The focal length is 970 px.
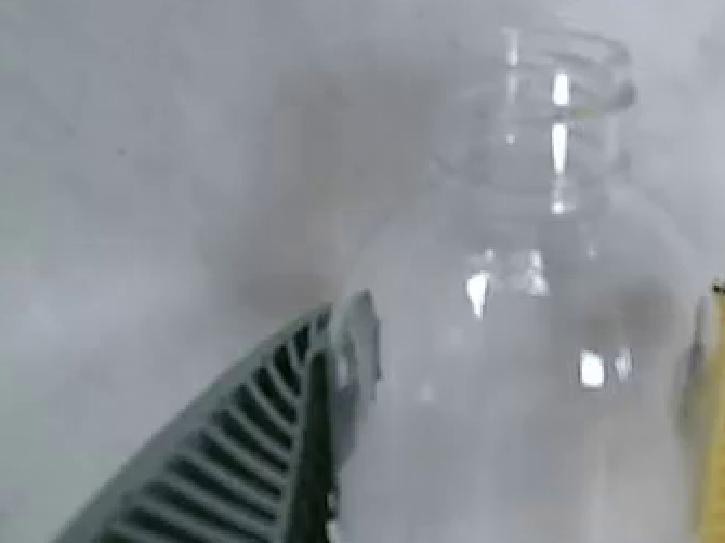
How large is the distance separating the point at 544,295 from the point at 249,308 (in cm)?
4.1

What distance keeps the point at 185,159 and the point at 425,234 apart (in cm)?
3.3

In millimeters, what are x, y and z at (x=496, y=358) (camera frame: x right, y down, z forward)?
(18, 11, 129)

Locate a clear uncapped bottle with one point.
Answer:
[546, 200]

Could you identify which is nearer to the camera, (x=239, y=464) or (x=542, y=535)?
(x=239, y=464)

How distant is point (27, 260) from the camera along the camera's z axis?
5.52 inches

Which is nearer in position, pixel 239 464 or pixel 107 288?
pixel 239 464

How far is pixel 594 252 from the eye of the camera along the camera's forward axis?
0.411 feet

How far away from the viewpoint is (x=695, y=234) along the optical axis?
0.418 ft

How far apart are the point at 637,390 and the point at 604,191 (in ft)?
0.089

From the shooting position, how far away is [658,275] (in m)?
0.126

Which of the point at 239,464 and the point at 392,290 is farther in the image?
the point at 392,290

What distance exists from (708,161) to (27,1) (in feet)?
0.296

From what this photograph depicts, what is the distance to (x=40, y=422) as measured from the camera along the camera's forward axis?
0.487 feet

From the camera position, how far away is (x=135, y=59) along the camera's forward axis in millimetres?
129

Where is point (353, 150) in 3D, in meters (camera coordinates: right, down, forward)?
(-0.001, -0.016, 0.129)

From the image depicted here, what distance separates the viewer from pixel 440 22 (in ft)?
0.400

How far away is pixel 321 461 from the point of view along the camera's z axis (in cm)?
11.0
